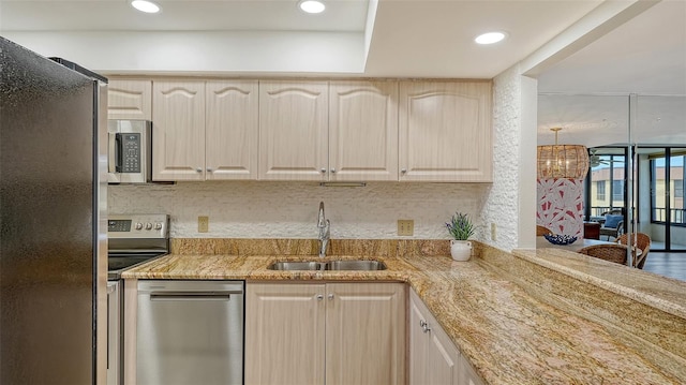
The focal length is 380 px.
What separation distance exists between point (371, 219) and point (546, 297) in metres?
1.31

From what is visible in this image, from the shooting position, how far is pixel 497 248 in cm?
239

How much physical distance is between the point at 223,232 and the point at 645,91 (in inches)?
131

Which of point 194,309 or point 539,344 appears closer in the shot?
point 539,344

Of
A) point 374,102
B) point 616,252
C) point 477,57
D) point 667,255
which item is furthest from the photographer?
point 667,255

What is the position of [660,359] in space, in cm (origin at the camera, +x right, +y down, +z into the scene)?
(91, 48, 110)

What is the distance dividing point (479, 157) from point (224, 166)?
1.65 metres

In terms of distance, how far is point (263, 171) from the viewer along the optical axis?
246 centimetres

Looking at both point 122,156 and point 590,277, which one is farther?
point 122,156

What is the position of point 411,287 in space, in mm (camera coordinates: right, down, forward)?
(370, 518, 2080)

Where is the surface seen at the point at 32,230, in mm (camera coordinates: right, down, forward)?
(-663, 80, 818)

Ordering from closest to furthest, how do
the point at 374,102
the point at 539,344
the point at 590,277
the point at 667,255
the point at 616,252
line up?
1. the point at 539,344
2. the point at 590,277
3. the point at 374,102
4. the point at 616,252
5. the point at 667,255

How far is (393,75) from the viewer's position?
2.43 m

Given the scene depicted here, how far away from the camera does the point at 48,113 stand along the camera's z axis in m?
0.86

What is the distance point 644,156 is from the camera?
129 inches

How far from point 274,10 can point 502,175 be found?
5.41 feet

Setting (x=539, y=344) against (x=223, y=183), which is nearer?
(x=539, y=344)

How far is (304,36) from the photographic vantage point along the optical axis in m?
2.38

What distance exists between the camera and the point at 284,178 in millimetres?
2463

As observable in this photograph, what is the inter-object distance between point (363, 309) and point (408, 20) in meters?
1.50

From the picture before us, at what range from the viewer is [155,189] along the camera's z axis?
2.73 metres

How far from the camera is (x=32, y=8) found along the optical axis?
82.3 inches

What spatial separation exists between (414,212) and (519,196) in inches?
32.0
